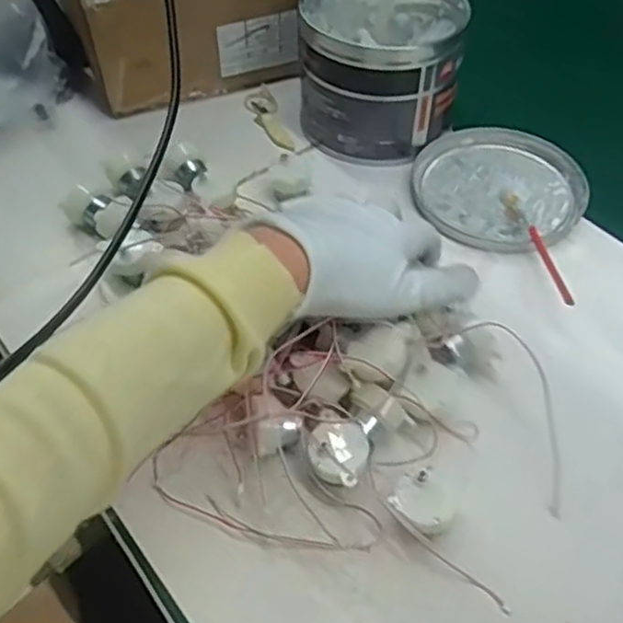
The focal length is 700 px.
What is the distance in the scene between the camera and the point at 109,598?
1.493 ft

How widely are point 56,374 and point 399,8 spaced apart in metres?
0.447

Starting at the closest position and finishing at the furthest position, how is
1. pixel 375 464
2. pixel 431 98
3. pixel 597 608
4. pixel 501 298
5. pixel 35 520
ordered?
pixel 35 520
pixel 597 608
pixel 375 464
pixel 501 298
pixel 431 98

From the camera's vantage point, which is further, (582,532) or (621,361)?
(621,361)

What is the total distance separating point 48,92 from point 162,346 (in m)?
0.368

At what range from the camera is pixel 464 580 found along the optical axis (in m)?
0.346

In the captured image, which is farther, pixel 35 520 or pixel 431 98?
pixel 431 98

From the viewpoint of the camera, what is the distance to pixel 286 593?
0.344 m

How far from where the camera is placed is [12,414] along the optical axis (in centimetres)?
27.0

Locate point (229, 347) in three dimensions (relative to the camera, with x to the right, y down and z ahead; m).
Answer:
(-0.038, 0.016, 0.321)

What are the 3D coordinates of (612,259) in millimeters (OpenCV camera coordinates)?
(210, -36, 481)

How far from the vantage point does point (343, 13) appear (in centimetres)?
57.9

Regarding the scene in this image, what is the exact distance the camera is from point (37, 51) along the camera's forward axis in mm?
560

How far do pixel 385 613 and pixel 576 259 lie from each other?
0.894ft

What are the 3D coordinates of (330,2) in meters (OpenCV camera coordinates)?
(0.016, -0.253, 0.568)

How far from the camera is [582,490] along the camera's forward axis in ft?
1.221

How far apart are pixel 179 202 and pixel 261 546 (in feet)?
0.802

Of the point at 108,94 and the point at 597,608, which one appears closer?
the point at 597,608

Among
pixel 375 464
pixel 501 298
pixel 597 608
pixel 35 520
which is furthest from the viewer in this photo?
pixel 501 298

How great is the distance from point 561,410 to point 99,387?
0.256 m

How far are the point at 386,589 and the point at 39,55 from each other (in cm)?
47.9

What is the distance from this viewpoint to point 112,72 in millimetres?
552

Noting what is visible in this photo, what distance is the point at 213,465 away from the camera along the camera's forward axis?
15.12 inches
